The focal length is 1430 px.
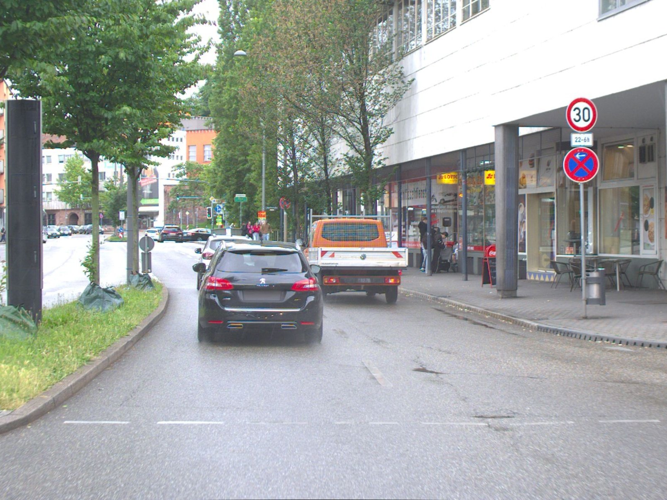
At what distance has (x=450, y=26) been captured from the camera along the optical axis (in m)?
43.5

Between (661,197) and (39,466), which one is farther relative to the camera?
(661,197)

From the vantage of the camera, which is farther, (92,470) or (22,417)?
(22,417)

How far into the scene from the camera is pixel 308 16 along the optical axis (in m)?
55.1

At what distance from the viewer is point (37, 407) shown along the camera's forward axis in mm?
12070

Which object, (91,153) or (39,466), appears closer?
(39,466)

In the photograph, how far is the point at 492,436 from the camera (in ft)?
37.1

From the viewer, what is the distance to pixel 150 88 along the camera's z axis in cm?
2421

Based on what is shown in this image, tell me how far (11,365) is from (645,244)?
2482cm

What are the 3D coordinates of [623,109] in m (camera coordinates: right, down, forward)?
(5.47, -2.64, 27.08)

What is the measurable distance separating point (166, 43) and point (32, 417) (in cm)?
1265

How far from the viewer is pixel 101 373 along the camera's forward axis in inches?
588

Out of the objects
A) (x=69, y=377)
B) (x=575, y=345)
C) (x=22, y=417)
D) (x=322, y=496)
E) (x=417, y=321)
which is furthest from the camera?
(x=417, y=321)

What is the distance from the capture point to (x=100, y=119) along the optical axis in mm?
24433

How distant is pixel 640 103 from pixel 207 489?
18.8 m

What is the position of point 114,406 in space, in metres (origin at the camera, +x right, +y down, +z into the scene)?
(-2.01, 1.43, 13.08)

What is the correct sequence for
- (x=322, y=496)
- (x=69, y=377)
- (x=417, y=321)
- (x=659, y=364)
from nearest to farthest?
1. (x=322, y=496)
2. (x=69, y=377)
3. (x=659, y=364)
4. (x=417, y=321)

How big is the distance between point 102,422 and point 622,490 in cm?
488

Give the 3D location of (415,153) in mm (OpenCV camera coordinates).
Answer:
(2784, -3252, 48564)

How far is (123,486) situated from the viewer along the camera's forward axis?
28.7ft

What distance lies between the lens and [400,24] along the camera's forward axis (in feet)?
167

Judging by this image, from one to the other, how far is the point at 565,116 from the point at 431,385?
568 inches

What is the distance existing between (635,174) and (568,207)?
1940mm
